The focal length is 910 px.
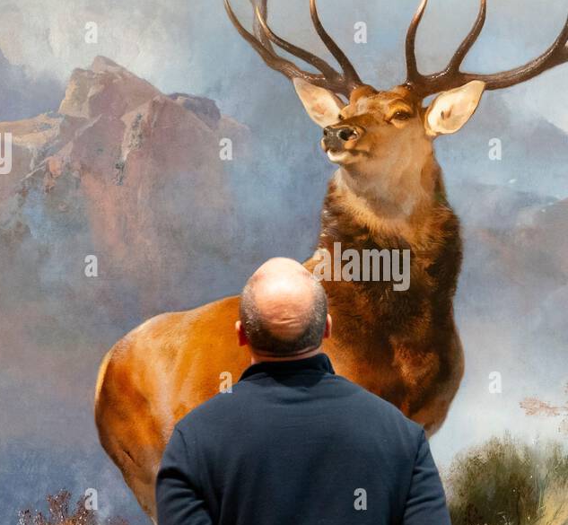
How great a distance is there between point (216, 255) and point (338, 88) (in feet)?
1.74

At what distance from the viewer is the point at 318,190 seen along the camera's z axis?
235cm

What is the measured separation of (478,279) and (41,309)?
1128 mm

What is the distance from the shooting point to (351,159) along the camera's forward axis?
234 cm

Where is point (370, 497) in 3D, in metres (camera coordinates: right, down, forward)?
(0.16, 0.43, 1.63)

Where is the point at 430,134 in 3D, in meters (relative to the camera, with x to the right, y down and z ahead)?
(0.38, -0.33, 2.32)

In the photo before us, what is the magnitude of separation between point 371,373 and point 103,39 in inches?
43.0

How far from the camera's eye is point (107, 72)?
2401mm

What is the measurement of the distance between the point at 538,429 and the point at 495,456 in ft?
0.43

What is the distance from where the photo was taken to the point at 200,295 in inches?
93.3

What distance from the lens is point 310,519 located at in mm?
1626

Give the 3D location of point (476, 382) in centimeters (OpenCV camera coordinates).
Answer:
(50, 31, 230)

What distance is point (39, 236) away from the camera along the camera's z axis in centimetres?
241

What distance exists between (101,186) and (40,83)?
11.9 inches

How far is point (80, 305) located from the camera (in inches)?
94.4

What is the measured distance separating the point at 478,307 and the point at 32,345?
3.78 feet

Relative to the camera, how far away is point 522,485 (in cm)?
227

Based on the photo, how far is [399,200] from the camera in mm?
2326
